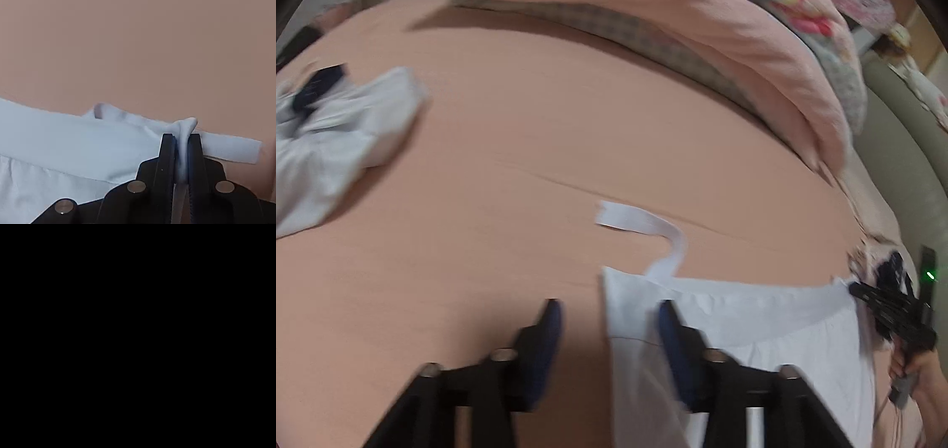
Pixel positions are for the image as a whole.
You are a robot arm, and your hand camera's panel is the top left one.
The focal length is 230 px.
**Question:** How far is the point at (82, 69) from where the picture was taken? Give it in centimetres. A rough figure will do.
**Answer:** 16 centimetres.

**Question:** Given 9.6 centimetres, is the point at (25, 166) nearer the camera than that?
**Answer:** No.

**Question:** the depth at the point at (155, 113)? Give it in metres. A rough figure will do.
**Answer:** 0.14 metres.

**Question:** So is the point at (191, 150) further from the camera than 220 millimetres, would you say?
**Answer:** No.

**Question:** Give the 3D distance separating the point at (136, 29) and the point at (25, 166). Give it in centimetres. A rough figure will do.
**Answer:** 12 centimetres.

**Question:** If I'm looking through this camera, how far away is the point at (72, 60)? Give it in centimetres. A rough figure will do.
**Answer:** 16 centimetres.

